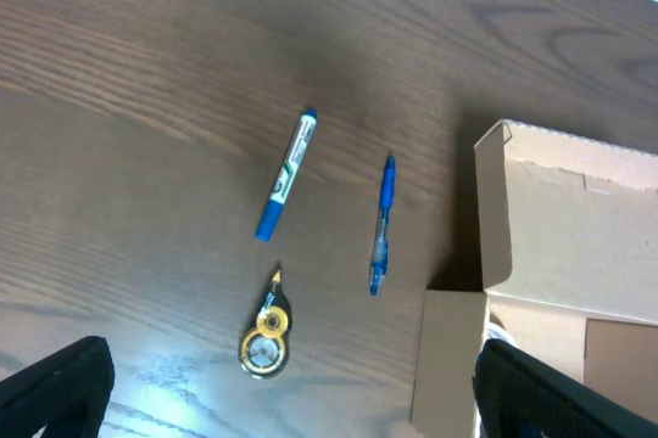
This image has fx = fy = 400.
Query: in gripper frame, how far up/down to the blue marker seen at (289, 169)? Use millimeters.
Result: Go 54 mm down.
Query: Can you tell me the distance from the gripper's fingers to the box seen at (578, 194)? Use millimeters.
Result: That's about 353 mm.
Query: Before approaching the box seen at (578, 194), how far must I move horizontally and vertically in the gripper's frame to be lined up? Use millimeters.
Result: The in-plane displacement from the gripper axis to the box seen at (578, 194) amounts to 249 mm right and 57 mm down.
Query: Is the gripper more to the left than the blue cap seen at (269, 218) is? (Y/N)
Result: N.
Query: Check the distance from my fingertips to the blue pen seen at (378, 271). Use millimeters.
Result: I estimate 311 mm.
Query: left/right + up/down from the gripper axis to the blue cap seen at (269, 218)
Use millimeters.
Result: Move the gripper 20 mm left and 93 mm down.
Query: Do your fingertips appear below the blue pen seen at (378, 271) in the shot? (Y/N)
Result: Y.
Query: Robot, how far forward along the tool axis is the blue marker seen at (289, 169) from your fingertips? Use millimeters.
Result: 297 mm along the approach axis.
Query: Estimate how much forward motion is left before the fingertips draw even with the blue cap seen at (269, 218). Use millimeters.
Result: About 270 mm along the axis.
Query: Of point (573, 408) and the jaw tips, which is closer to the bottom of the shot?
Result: Point (573, 408) is nearer the bottom of the shot than the jaw tips.
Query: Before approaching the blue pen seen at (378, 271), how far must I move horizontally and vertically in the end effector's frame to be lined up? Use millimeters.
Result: Shift 87 mm right and 148 mm down.
